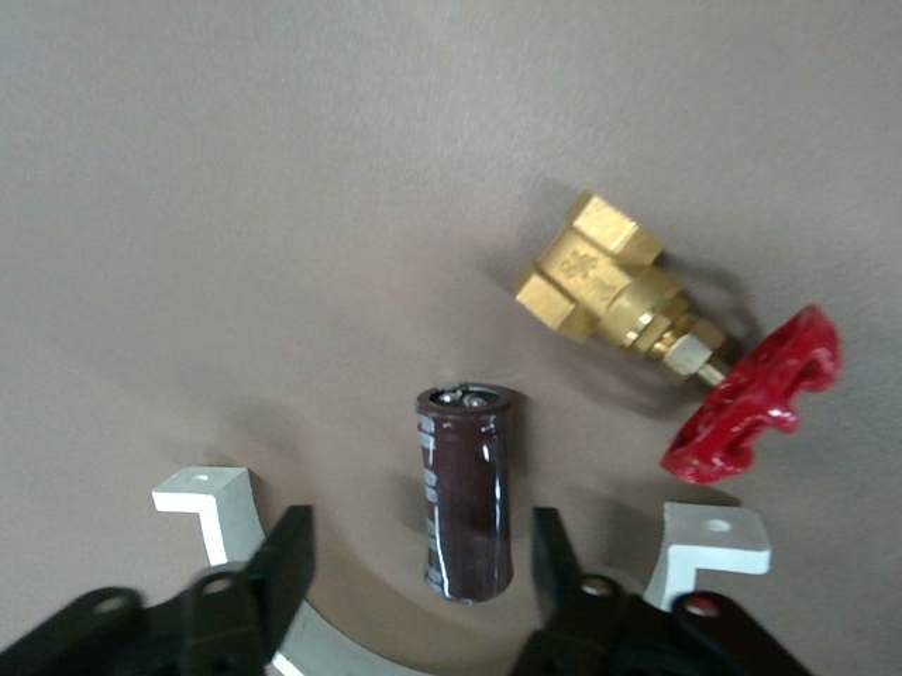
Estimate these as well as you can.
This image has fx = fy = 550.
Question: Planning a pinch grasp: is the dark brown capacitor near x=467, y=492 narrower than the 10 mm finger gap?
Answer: No

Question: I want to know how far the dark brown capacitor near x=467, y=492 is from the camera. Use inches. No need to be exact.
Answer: 6 in

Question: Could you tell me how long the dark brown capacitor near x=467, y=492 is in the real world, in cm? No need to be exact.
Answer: 7 cm

